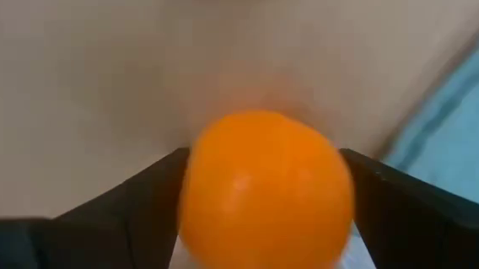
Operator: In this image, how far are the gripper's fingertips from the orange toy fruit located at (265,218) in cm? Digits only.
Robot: 3.5
